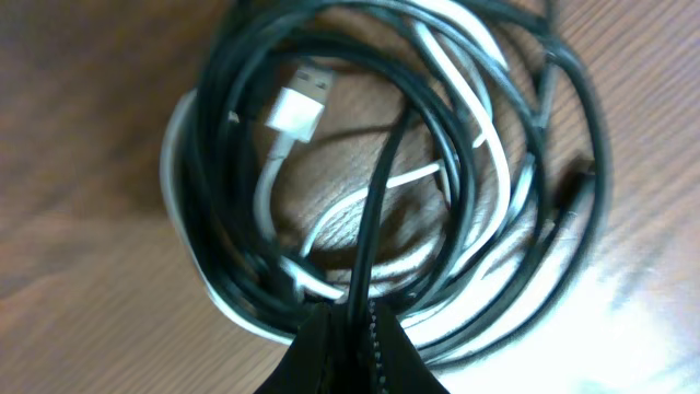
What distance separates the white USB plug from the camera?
about 4.5 inches

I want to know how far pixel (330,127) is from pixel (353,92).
about 0.6 inches

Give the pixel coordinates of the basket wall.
This photo doesn't show any basket wall.

